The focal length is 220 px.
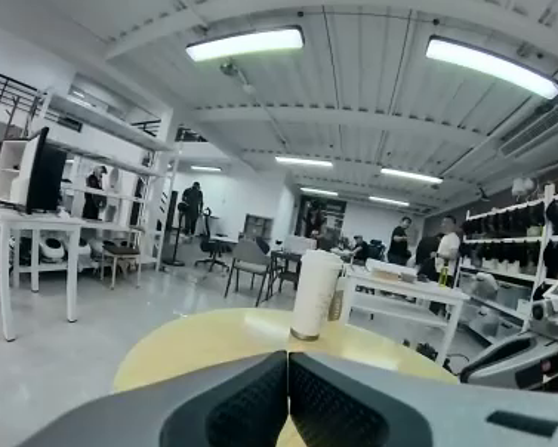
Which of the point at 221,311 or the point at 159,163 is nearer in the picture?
the point at 221,311

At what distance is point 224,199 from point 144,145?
2.16 meters

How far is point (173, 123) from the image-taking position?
3.48 m

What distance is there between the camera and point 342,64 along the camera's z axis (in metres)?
2.21

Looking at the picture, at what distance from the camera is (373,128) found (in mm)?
3062

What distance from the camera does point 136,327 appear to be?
4.836 feet

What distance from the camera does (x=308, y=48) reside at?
6.816 feet

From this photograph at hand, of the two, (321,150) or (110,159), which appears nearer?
(110,159)

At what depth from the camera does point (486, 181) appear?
12.283 feet

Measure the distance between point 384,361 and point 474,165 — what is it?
187.13 inches

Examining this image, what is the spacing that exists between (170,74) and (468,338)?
570.5 cm

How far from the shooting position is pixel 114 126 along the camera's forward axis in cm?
235.5

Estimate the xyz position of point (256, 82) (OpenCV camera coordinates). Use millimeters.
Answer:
(-311, -1976, 2873)

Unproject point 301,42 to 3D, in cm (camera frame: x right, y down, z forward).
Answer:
(17.5, -151.8, 160.4)

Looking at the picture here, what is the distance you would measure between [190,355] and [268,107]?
3.76m

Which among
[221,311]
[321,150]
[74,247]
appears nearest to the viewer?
[221,311]

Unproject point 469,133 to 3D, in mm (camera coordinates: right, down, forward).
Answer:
(2729, -1359, 2549)

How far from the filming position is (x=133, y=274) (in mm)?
2644

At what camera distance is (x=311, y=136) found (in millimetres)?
4172

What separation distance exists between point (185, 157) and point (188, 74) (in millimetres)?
2670

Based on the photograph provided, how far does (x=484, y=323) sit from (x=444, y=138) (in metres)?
2.62

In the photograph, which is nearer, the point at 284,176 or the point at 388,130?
the point at 388,130

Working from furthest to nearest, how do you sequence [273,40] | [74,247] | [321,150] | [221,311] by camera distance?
1. [321,150]
2. [273,40]
3. [74,247]
4. [221,311]
